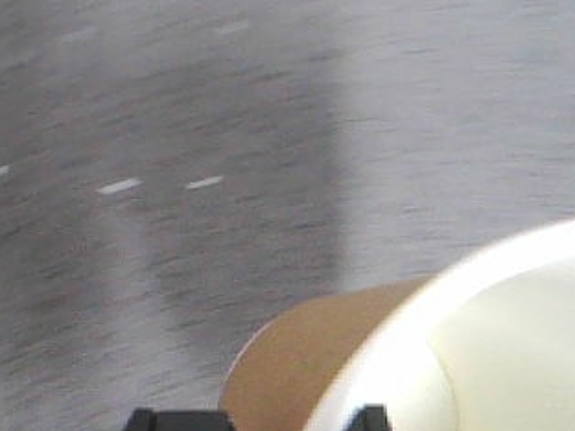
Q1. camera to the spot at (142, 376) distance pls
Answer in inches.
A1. Approximately 11.4 inches

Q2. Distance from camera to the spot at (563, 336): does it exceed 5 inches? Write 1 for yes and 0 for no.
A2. 1

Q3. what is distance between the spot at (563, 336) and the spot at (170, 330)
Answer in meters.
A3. Approximately 0.165 meters

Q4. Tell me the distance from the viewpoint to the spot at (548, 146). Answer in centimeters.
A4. Approximately 33.7 centimeters

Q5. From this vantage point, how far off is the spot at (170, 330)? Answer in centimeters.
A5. Approximately 29.4 centimeters

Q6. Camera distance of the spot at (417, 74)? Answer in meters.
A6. Approximately 0.337 meters

